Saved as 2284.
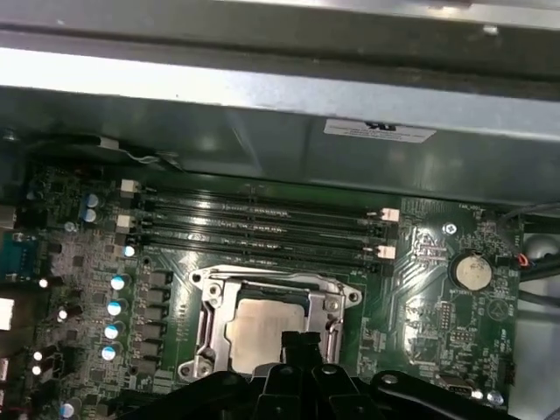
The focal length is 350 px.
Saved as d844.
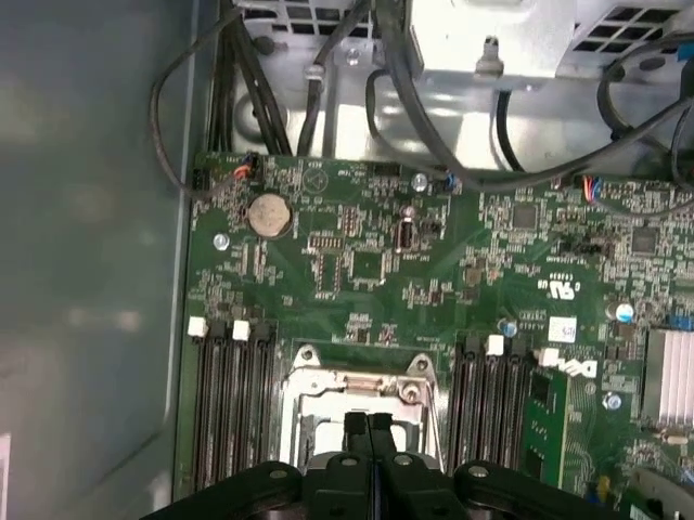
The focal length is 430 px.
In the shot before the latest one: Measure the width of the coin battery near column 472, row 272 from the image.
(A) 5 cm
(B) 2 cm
B

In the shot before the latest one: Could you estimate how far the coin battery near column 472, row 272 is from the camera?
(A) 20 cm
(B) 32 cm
A

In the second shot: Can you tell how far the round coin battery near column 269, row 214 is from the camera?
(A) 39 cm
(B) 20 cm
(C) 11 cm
B

